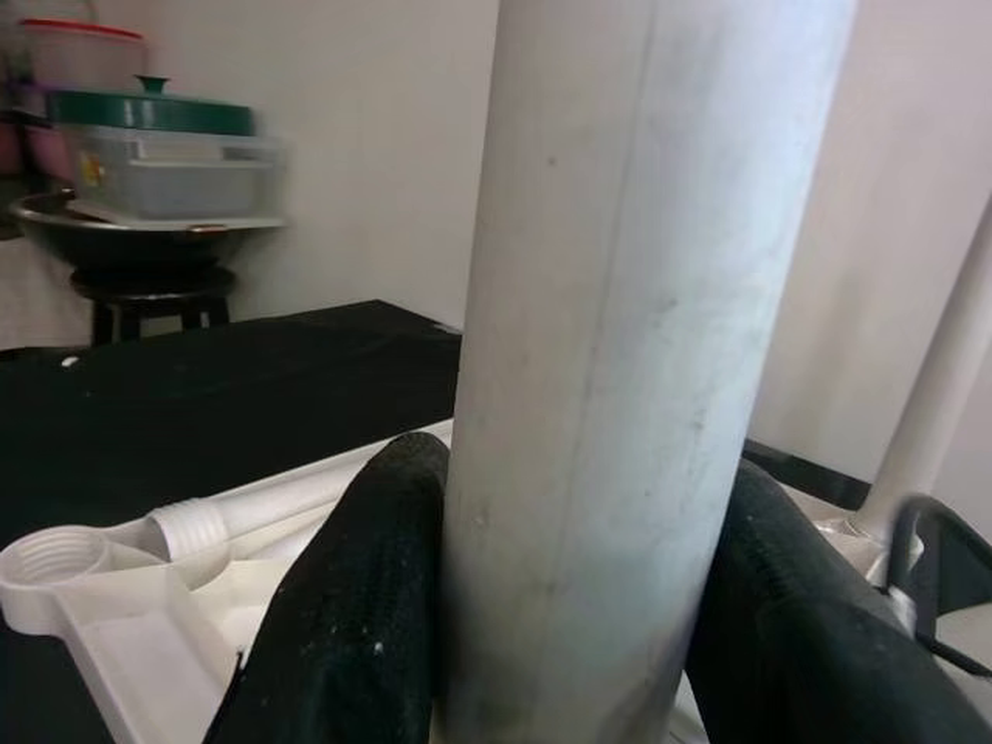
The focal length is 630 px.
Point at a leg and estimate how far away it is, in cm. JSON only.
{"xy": [634, 340], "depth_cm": 5.6}
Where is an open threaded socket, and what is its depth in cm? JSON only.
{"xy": [55, 558], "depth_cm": 32.2}
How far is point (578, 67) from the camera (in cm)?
5.4
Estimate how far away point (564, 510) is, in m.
0.060
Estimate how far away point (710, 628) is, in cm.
7.0
